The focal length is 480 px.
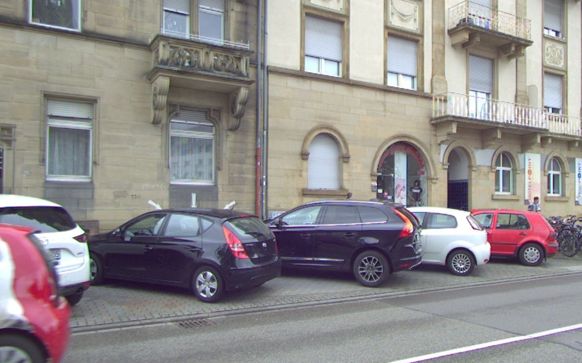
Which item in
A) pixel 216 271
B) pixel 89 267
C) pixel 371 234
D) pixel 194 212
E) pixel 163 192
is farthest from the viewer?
pixel 194 212

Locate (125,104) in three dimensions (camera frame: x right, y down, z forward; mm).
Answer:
(-4470, -1996, 13367)

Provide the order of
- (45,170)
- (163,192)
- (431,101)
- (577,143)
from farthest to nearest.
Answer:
(577,143) → (431,101) → (163,192) → (45,170)

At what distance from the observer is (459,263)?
11.0 metres

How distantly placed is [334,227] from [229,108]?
608 centimetres

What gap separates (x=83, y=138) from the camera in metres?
13.5

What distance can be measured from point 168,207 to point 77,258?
969cm

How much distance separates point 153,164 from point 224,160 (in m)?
2.07

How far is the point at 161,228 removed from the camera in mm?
8636

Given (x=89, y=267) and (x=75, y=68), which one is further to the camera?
(x=75, y=68)

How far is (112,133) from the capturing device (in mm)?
13190

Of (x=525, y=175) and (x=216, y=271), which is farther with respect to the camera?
(x=525, y=175)

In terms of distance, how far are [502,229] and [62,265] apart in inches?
458

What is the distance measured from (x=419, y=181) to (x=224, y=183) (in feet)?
27.5

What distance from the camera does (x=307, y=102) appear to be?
1613 centimetres

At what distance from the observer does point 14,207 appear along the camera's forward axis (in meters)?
6.84

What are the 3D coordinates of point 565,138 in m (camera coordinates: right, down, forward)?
(13.24, -2.00, 22.87)

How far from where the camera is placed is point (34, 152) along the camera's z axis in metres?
12.3

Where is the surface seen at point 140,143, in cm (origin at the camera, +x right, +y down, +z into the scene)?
(-411, -99, 1354)

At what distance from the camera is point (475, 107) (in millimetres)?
20455

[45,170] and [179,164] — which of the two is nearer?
[45,170]

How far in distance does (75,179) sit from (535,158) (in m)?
19.1

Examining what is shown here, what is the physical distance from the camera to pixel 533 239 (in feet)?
42.3
